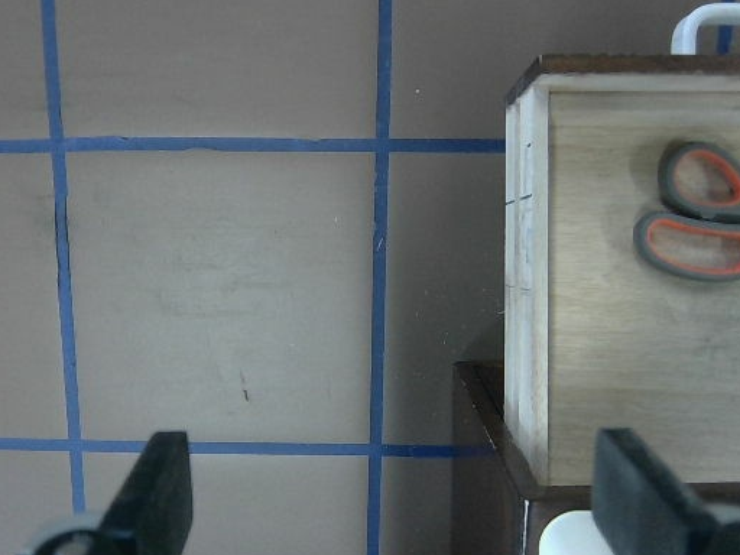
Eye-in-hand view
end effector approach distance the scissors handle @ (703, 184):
250 mm
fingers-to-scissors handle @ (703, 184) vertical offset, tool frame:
up 41 mm
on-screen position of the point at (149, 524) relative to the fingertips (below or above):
below
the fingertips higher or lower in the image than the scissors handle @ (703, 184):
lower
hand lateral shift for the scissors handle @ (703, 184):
right 191 mm
